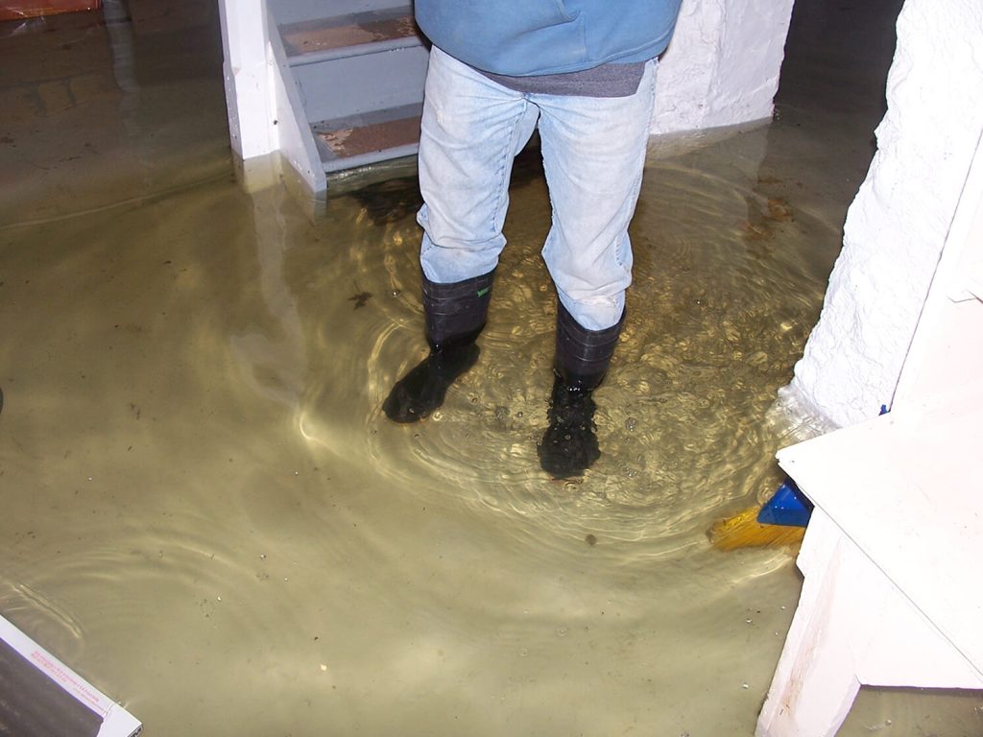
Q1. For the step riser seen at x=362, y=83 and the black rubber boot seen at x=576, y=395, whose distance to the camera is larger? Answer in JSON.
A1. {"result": "step riser"}

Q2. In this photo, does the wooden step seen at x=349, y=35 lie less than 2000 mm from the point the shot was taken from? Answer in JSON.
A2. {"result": false}

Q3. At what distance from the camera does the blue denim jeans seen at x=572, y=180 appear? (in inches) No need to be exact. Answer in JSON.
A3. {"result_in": 102}

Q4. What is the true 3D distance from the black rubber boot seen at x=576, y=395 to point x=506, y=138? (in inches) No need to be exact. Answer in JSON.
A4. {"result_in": 23}

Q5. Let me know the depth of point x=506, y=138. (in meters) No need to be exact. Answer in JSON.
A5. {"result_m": 2.66}

